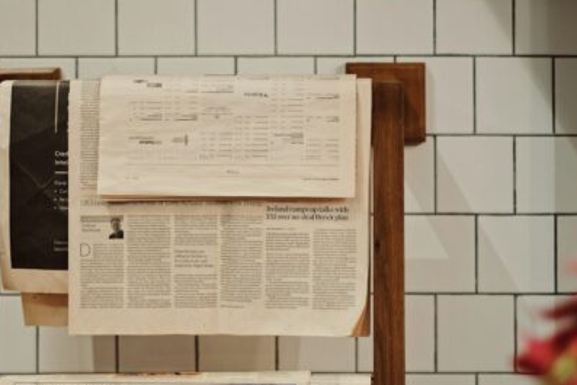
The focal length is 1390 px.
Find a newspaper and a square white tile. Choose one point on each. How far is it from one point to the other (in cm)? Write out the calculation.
Newspaper: pixel (214, 254), depth ~ 169.1 cm
Square white tile: pixel (513, 95), depth ~ 189.5 cm
Gap across the image ~ 44.6 cm
Depth gap = 189.5 - 169.1 = 20.4 cm
Distance = sqrt(gap across the image**2 + depth gap**2) = sqrt(44.6**2 + 20.4**2) = 49.0 cm
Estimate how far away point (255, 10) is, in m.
1.894
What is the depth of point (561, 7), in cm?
190.0
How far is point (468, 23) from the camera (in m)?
1.895
